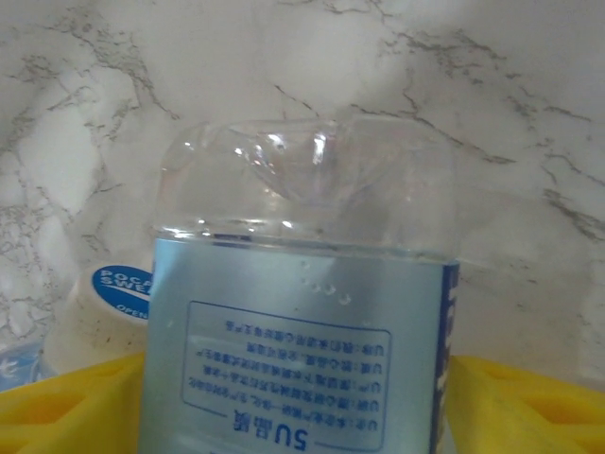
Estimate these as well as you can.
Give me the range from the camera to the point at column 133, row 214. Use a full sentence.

The distance between the lens and the point at column 133, row 214 is 145 mm.

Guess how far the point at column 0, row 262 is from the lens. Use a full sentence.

From the lens, the point at column 0, row 262 is about 180 mm away.

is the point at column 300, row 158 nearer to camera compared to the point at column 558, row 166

no

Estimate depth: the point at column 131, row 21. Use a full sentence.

The camera sees the point at column 131, row 21 at a depth of 151 mm.

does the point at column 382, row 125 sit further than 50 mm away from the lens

yes

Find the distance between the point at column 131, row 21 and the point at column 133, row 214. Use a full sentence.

The estimated distance from the point at column 133, row 214 to the point at column 131, row 21 is 80 mm.

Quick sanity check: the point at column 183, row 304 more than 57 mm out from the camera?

yes

